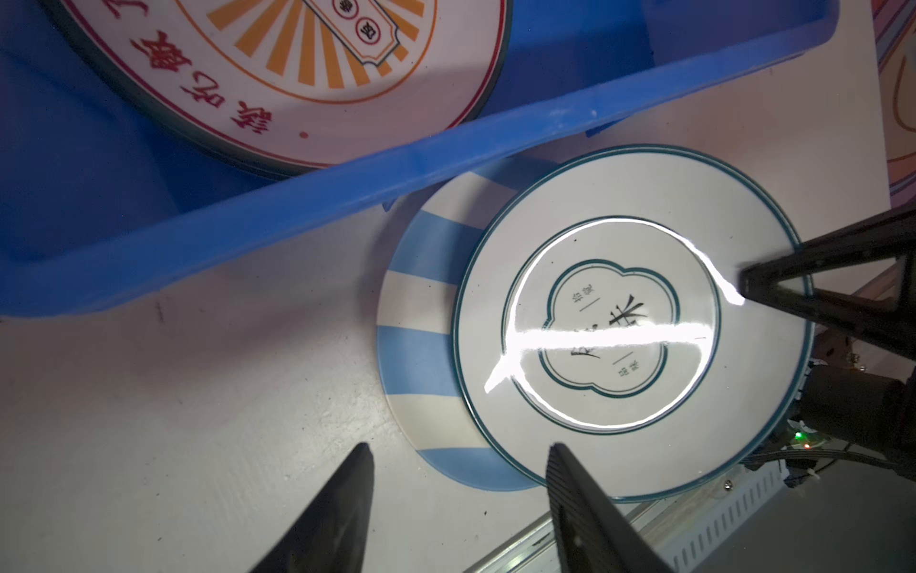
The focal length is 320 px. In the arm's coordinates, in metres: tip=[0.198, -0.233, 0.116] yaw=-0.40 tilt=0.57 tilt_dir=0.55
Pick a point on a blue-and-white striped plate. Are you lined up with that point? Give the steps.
Blue-and-white striped plate: at (446, 228)
Spot straight below the gripper: (399, 376)
Error right in the picture: about 0.028 m
Error up in the picture: about 0.079 m
Picture right, in the arm's axes = (cos(yaw), sin(yaw)) = (cos(-0.40), sin(-0.40)) = (0.921, -0.389)
Picture up, in the arm's axes = (-sin(yaw), cos(yaw)) = (0.389, 0.921)
Move = error right * picture right + error up * picture up = 0.028 * (0.921, -0.389) + 0.079 * (0.389, 0.921) = (0.057, 0.062) m
Goal = tip + move = (0.198, -0.233) + (0.057, 0.062) = (0.255, -0.171) m
Distance to move = sqrt(0.057^2 + 0.062^2) = 0.084 m
Lined up (within 0.02 m)? 0.084 >= 0.02, so no
